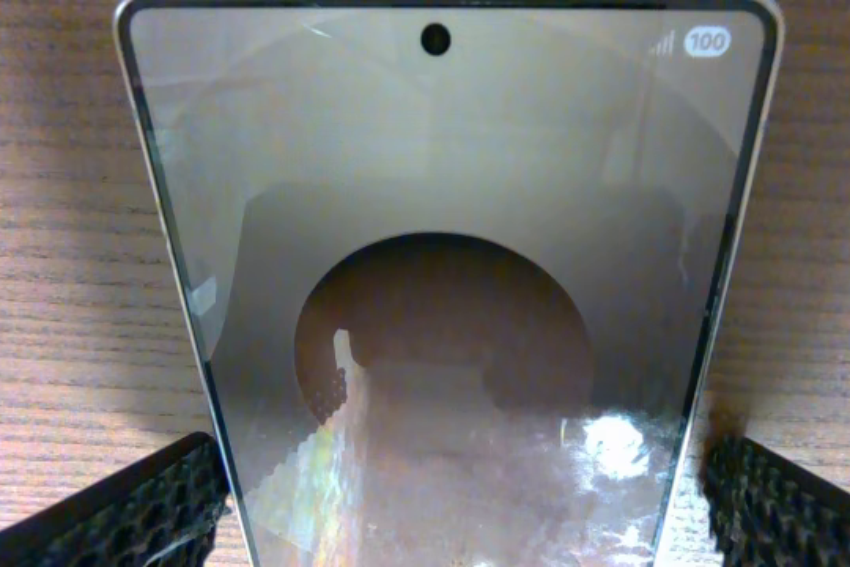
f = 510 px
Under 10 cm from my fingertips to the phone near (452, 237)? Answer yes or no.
Yes.

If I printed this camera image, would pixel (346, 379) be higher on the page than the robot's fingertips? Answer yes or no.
Yes.

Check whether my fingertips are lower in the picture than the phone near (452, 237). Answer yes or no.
Yes.

